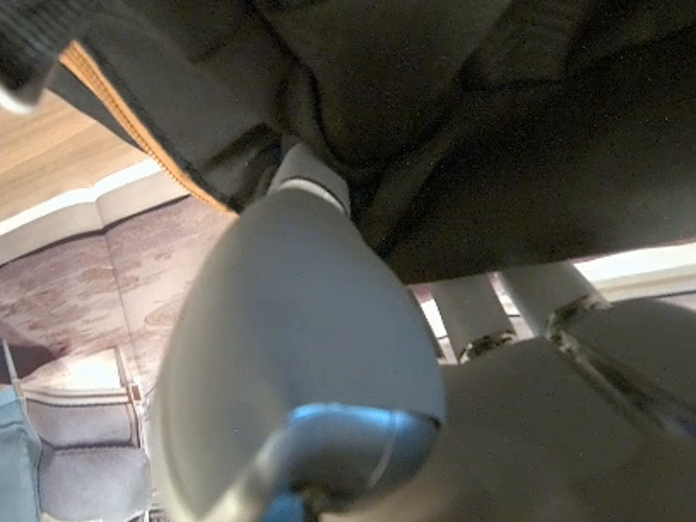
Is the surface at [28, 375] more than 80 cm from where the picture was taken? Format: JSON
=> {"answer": false}
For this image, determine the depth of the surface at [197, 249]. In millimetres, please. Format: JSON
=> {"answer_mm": 466}
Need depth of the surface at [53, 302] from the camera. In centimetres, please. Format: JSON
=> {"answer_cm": 47.8}
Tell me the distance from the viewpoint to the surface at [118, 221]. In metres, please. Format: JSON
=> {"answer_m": 0.482}
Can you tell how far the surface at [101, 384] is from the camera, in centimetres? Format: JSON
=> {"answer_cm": 47.8}
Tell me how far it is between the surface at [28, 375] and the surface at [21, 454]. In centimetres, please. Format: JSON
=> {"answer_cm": 14.4}
